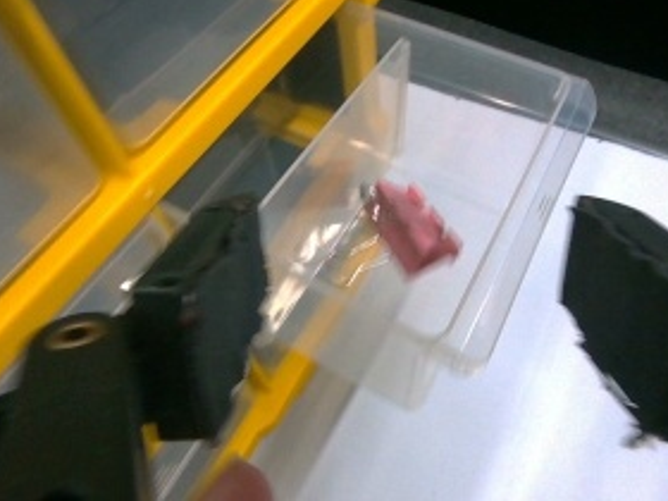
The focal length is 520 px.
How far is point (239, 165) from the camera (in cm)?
27.0
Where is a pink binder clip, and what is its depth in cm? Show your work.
Location: (421, 244)
Endpoints: (379, 181), (436, 261)
Apparent span = √((436 - 379)² + (261 - 181)²) = 98 px
Real span ≈ 4.4 cm
Depth = focal length · real span / apparent span = 520 · 4.4 / 98 = 23.3 cm
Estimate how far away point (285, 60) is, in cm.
18.5
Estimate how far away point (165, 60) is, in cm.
14.6
